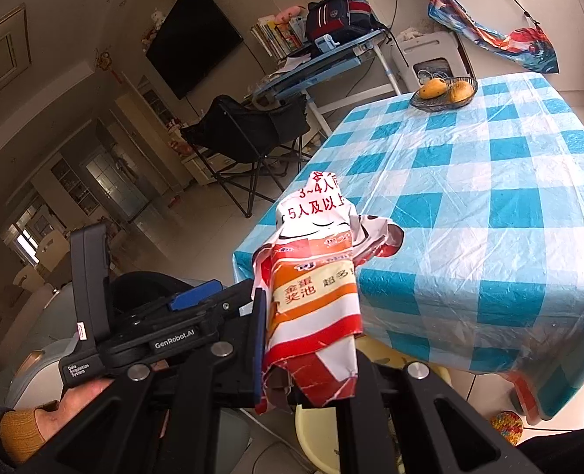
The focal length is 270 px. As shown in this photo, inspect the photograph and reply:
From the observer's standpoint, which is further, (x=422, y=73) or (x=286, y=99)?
(x=286, y=99)

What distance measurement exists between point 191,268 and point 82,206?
12.728 ft

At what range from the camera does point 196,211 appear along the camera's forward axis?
241.2 cm

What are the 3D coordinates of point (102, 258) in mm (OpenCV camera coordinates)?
(-120, 14, 140)

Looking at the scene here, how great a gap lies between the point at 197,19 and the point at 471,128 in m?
2.199

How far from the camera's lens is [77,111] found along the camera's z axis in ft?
9.136

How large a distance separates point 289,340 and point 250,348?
1.3cm

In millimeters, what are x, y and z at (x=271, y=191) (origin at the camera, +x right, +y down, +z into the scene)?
(-129, -284, 1661)

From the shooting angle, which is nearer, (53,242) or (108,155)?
(53,242)

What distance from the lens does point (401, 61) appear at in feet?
3.420

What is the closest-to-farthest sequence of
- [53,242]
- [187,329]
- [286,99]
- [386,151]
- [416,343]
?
1. [187,329]
2. [416,343]
3. [386,151]
4. [286,99]
5. [53,242]

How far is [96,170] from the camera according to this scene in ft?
12.552

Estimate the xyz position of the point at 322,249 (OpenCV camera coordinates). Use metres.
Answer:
(0.011, 0.005, 0.100)

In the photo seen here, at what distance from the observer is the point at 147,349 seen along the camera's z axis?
136 millimetres

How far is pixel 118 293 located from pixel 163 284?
0.069 metres

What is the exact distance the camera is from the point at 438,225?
0.223 meters

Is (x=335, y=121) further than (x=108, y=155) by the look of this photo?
No

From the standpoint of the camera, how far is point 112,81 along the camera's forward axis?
2.510 meters

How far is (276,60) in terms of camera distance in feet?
4.715

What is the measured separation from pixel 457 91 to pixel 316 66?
971mm

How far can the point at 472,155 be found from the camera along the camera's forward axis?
26.0 cm

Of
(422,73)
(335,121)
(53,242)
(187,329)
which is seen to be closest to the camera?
(187,329)

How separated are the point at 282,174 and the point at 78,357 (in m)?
1.695
